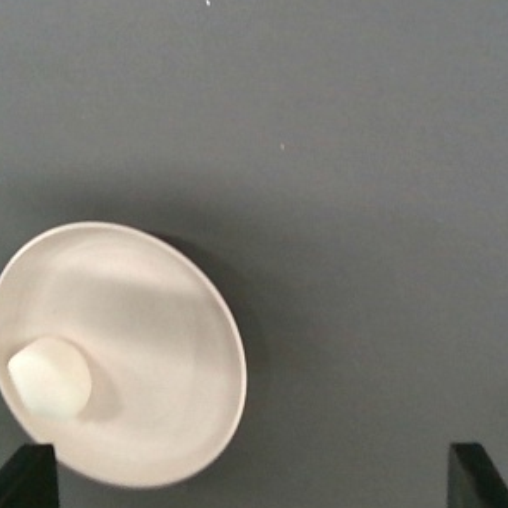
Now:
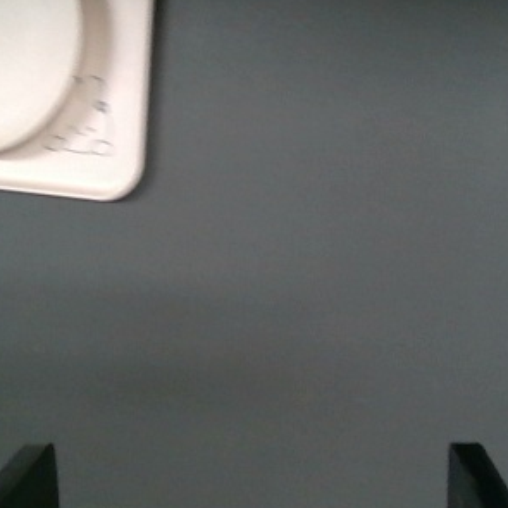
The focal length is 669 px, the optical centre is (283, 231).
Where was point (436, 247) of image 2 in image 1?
out of view
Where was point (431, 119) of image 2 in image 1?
out of view
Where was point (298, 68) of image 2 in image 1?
out of view
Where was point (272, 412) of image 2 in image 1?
out of view
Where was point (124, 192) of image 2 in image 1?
out of view
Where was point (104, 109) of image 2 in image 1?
out of view
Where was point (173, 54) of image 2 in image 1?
out of view
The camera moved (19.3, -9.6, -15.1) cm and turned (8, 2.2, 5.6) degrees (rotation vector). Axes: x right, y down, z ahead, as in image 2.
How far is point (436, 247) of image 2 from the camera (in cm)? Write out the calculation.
In image 1: out of view, so can't triangulate
Depth ≈ 51.1 cm
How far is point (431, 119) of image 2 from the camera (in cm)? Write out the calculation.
In image 1: out of view, so can't triangulate
Depth ≈ 50.1 cm
